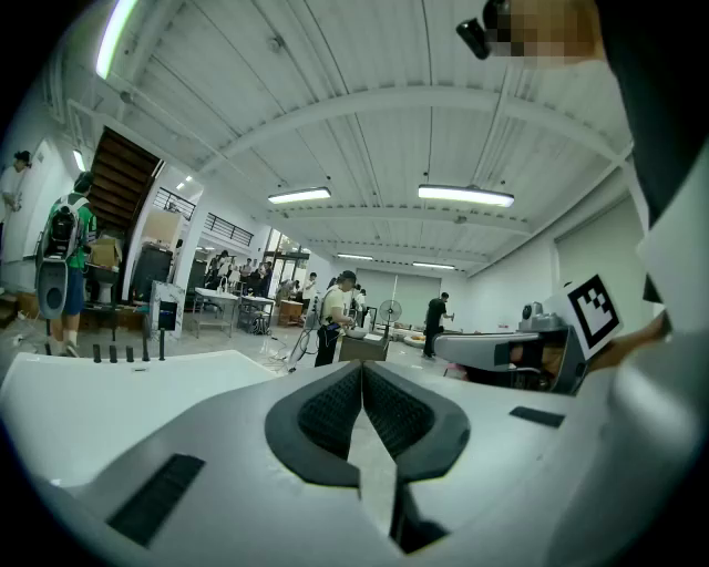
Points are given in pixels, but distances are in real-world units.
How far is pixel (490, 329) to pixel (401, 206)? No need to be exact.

3.6 metres

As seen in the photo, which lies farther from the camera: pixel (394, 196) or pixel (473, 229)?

Pixel (473, 229)

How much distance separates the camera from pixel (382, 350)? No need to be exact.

1.6 metres

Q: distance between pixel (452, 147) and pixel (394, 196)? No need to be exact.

1.2 metres

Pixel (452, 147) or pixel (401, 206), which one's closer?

Pixel (452, 147)

